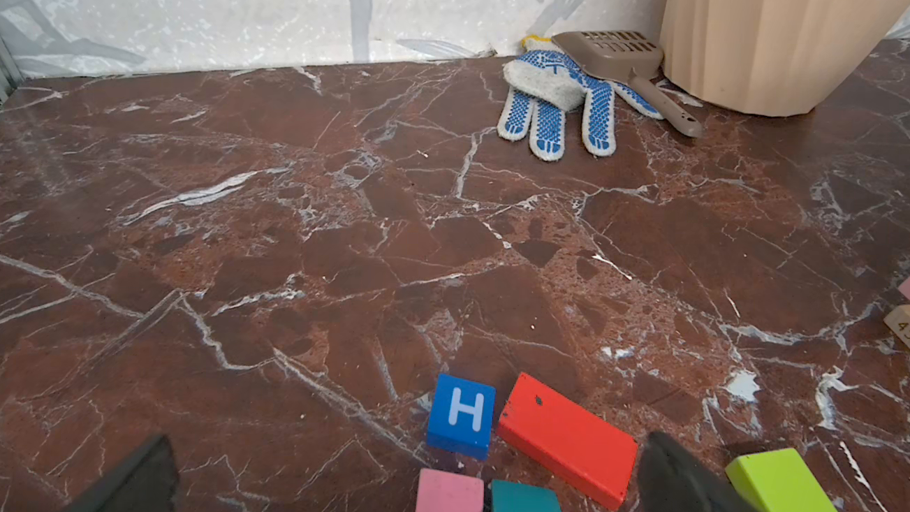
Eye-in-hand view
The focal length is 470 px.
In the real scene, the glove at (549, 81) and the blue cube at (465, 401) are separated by 302 mm, point to point.
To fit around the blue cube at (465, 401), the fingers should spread 30 mm.
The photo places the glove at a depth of 442 mm.
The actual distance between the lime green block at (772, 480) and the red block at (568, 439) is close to 90 mm.
